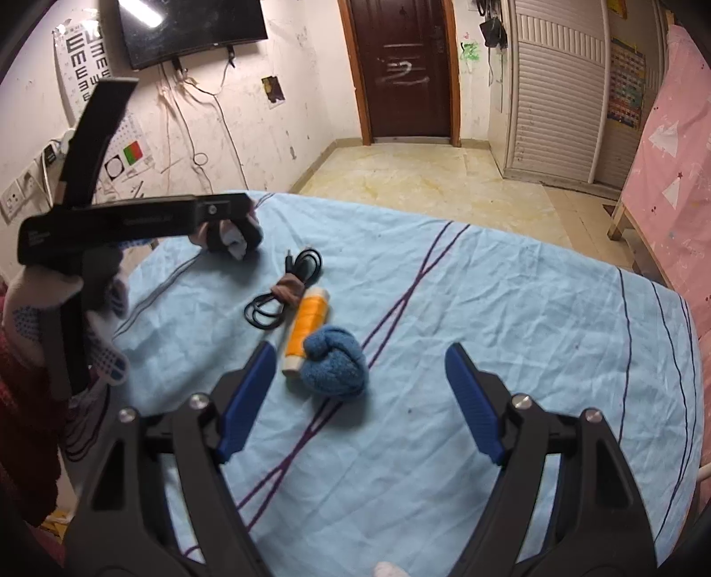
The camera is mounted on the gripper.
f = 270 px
<question>Can you tell how far the spot at pixel (131, 359) is from the camera? Give it in meters.</question>
<answer>0.16 metres</answer>
<question>quick check: the spot at pixel (455, 148) or the spot at pixel (368, 489) closer to cam?</question>
<answer>The spot at pixel (368, 489)</answer>
<question>What distance is there between the spot at pixel (368, 489) and the spot at pixel (479, 124)? Give it in meters.</question>
<answer>2.59 metres</answer>
<question>Not the pixel distance, the real one: how far is the spot at pixel (337, 164) from the spot at pixel (465, 110)? Give it in meters.</question>
<answer>1.23 metres</answer>
<question>So is the spot at pixel (479, 124) further from the camera than 4 metres, would you say? Reply YES or NO.</question>
<answer>NO</answer>
